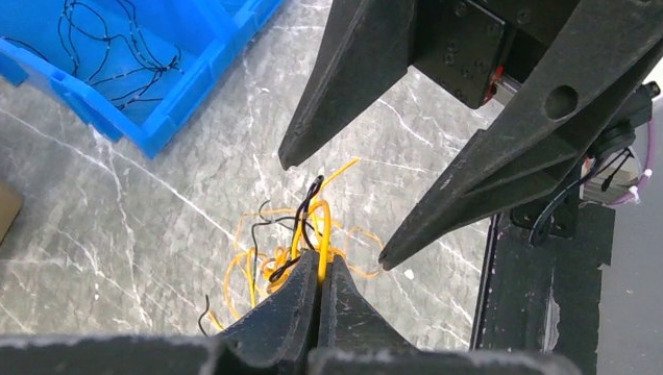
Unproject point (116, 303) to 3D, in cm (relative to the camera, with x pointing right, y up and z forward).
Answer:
(-20.7, -11.2, 43.1)

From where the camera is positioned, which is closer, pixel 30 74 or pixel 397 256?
pixel 397 256

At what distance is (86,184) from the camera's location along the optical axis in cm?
47.5

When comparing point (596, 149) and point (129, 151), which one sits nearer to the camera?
point (596, 149)

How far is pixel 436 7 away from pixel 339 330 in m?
0.140

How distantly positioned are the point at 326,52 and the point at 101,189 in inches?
15.50

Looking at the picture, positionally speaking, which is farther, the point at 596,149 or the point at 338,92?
the point at 596,149

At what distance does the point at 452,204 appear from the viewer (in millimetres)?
147

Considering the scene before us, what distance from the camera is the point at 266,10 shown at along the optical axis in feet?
1.726

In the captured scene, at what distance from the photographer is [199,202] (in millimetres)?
473

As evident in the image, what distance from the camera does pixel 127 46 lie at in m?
0.511

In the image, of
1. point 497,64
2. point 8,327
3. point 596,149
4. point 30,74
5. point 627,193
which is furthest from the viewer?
point 627,193

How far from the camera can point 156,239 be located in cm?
45.6

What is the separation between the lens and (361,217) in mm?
473

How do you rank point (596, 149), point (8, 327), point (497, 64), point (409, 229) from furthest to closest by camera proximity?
point (8, 327) > point (596, 149) > point (497, 64) > point (409, 229)

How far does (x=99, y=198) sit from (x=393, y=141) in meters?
0.319

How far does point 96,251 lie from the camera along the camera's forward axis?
0.449 metres

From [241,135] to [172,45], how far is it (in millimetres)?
143

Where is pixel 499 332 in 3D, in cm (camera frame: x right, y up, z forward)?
(16.6, -14.3, 43.2)

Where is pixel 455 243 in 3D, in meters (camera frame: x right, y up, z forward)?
(0.130, -0.059, 0.466)

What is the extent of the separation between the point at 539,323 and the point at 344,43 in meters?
0.389

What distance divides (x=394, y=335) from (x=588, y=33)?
9.1 cm

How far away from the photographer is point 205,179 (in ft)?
1.585
